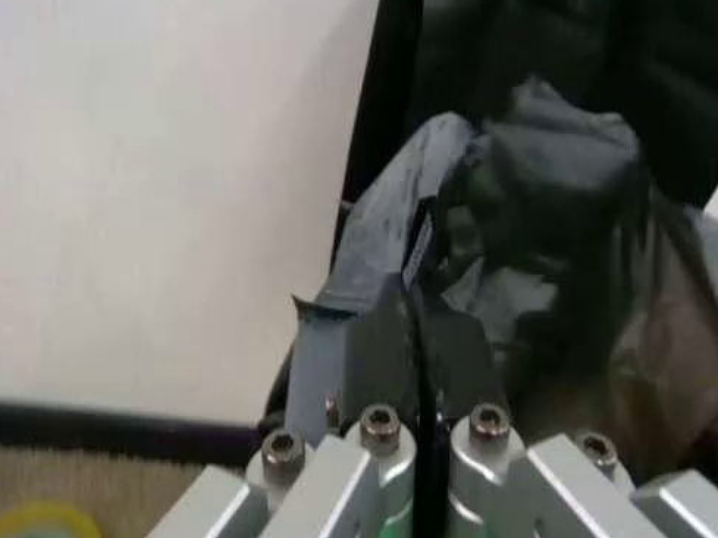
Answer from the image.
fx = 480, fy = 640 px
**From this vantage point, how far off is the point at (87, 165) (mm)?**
around 397 mm

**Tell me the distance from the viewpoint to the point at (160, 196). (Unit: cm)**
around 41.7 cm

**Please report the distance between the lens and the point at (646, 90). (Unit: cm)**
around 37.2 cm

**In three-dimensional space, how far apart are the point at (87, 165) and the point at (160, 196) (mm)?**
around 59 mm

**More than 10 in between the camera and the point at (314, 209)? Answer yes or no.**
yes

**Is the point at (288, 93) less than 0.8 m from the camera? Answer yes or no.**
yes

